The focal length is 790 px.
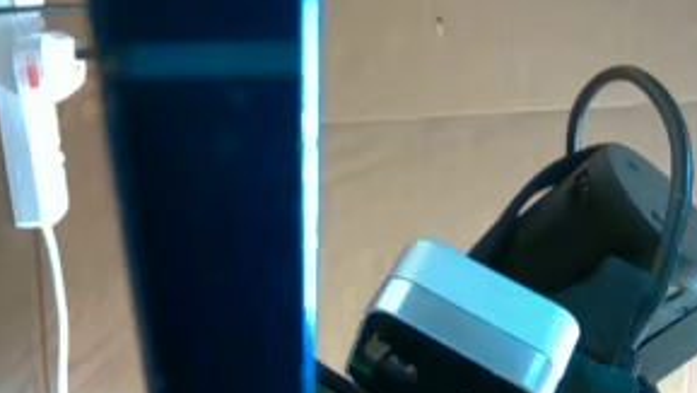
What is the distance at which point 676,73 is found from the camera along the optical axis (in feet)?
3.062

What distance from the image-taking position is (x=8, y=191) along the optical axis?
22.74 inches

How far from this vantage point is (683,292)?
0.823 feet

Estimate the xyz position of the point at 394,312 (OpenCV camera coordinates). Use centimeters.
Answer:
(0.9, 2.4, 16.7)

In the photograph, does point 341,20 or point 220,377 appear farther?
point 341,20

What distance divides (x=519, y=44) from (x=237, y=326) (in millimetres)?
929

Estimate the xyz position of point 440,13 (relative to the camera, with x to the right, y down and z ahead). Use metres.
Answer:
(0.106, -0.217, 0.939)

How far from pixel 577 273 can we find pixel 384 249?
774 millimetres

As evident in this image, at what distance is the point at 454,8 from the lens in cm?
93.7

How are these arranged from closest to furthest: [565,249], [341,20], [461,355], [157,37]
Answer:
[157,37] < [461,355] < [565,249] < [341,20]

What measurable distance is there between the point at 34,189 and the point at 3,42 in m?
0.113

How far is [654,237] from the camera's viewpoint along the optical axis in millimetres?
234

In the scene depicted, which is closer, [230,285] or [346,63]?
[230,285]

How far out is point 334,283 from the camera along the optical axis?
1.031 m

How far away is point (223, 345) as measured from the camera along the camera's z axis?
55 mm

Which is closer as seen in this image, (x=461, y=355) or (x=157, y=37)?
(x=157, y=37)

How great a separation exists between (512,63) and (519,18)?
53 millimetres

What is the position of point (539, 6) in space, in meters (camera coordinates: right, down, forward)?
(0.217, -0.220, 0.927)

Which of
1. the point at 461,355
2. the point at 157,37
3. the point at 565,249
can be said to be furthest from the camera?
the point at 565,249

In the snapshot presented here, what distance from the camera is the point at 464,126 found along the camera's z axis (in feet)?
3.186

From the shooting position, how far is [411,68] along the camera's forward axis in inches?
37.78

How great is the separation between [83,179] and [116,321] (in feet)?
0.543

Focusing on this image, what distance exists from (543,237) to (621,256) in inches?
0.97
